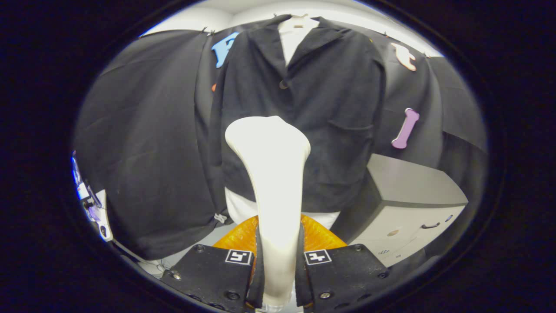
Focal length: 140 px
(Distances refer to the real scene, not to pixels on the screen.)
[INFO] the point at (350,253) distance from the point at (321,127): 9.2 in
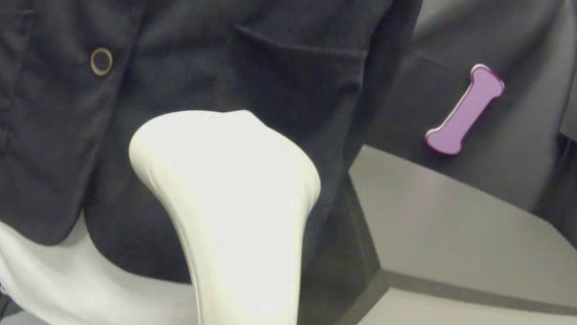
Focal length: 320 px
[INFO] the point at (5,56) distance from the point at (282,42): 9.4 in
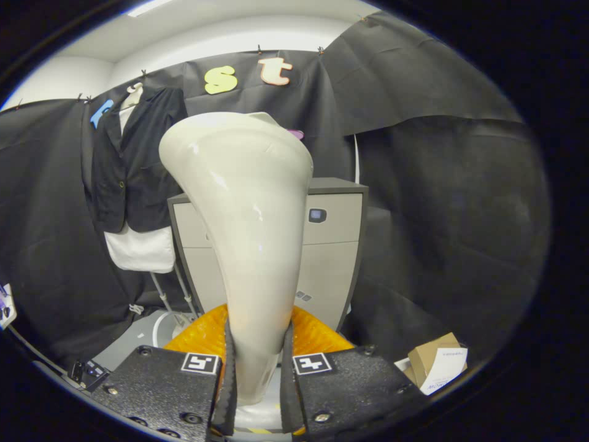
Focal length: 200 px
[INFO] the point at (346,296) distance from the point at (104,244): 60.9 in
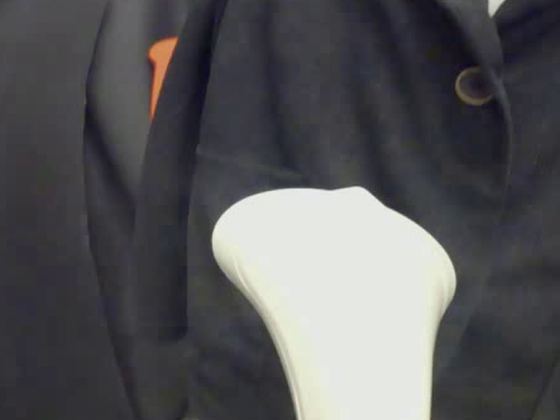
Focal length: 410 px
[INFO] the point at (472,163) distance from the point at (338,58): 3.8 in
